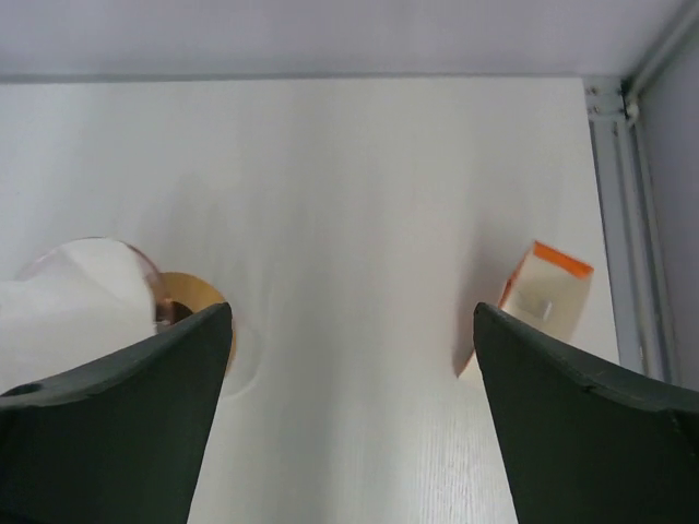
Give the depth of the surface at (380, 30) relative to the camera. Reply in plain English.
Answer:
The surface at (380, 30) lies at roughly 0.515 meters from the camera.
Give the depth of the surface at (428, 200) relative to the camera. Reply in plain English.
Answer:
The surface at (428, 200) lies at roughly 0.521 meters from the camera.
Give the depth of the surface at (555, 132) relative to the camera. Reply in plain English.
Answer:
The surface at (555, 132) lies at roughly 0.531 meters from the camera.
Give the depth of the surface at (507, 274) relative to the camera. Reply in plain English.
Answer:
The surface at (507, 274) lies at roughly 0.485 meters from the camera.
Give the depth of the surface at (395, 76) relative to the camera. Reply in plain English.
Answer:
The surface at (395, 76) lies at roughly 0.579 meters from the camera.
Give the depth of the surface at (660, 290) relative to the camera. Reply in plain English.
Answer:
The surface at (660, 290) lies at roughly 0.492 meters from the camera.
